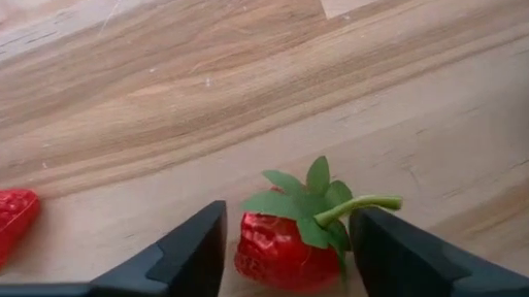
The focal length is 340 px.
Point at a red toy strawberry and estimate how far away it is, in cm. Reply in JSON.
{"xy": [294, 243], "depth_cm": 9.6}
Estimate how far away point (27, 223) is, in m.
0.118
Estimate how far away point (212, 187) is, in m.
0.117
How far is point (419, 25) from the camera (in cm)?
11.5
